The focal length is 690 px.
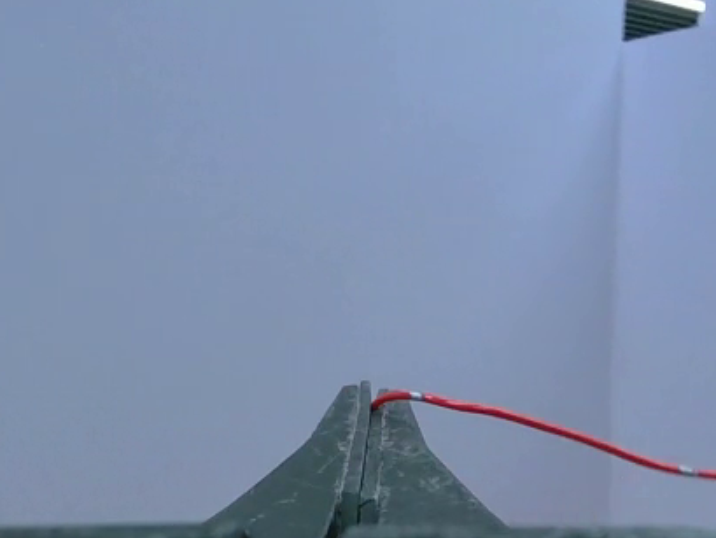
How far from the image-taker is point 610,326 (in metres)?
0.863

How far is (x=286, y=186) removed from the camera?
2.054 ft

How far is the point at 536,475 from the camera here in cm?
83.2

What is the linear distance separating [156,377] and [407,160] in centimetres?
31.3

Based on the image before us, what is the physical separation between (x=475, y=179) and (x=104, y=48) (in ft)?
1.229

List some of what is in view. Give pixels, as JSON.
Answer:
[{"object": "cable", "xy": [624, 454]}]

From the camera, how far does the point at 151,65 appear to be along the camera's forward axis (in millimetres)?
561

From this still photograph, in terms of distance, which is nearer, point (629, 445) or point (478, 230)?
point (478, 230)

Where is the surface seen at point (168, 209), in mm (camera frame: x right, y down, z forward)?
(-154, -48, 576)

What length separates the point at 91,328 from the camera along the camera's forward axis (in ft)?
1.812

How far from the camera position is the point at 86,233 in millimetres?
545

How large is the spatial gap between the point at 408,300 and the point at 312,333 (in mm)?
112

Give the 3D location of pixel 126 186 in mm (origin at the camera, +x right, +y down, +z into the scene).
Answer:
(-181, -64, 558)

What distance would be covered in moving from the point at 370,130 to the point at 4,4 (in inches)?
12.08

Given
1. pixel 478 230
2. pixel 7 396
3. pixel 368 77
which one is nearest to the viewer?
pixel 7 396

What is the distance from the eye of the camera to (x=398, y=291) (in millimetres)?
692

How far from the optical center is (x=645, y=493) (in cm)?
87.2

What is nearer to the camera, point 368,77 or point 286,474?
point 286,474
